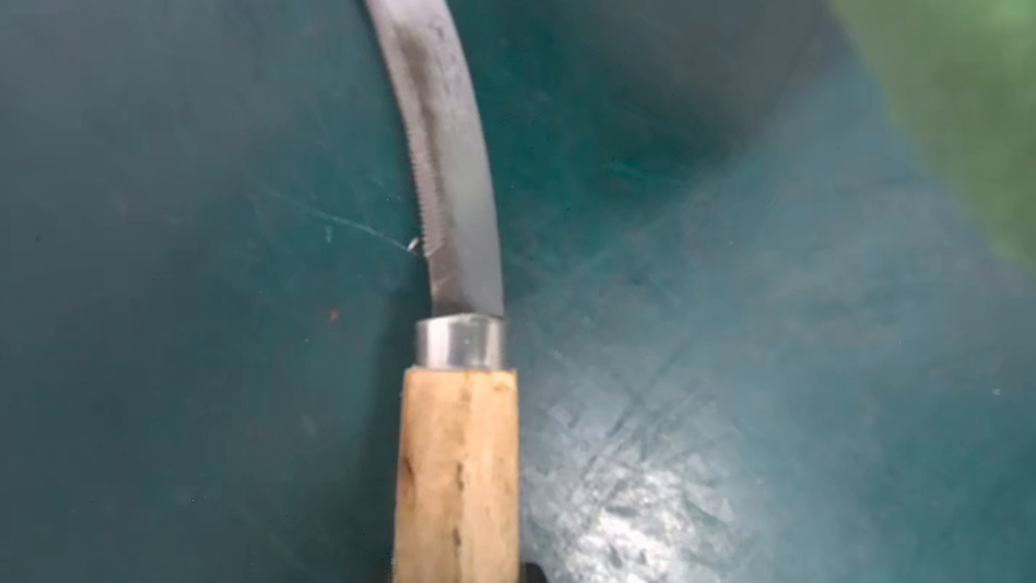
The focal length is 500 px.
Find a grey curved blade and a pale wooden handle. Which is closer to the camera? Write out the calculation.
Grey curved blade: pixel (431, 29), depth ≈ 9.7 cm
Pale wooden handle: pixel (455, 508), depth ≈ 7.2 cm
Compare the depths: 7.2 < 9.7
Closer: pale wooden handle
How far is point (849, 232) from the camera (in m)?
0.10
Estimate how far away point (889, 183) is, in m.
0.10
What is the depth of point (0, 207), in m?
0.10
